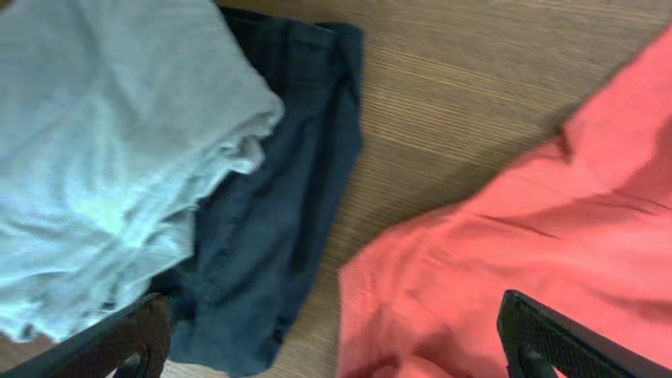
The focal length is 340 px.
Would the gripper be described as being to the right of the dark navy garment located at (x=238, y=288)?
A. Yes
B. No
A
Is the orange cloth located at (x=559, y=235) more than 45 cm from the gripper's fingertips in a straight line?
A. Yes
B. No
B
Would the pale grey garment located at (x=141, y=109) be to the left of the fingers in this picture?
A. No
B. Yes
B
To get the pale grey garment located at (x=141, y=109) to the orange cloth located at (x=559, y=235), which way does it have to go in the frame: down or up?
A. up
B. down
B
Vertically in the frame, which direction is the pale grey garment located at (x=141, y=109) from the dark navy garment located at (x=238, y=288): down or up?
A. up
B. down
A
